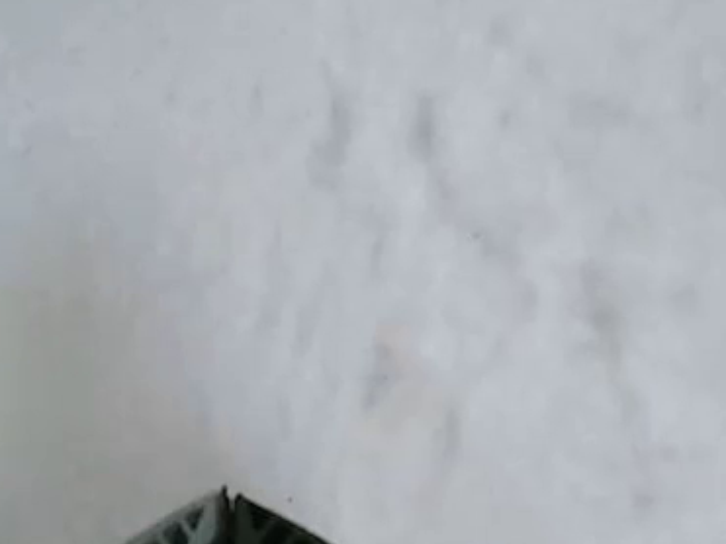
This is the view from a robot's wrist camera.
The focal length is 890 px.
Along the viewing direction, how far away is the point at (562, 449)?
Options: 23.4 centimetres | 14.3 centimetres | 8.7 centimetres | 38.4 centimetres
14.3 centimetres
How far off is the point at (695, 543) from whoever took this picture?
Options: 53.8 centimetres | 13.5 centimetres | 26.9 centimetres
13.5 centimetres
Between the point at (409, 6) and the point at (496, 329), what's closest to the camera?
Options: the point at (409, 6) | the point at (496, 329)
the point at (496, 329)
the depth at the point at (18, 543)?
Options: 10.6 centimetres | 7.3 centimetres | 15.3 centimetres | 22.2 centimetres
15.3 centimetres
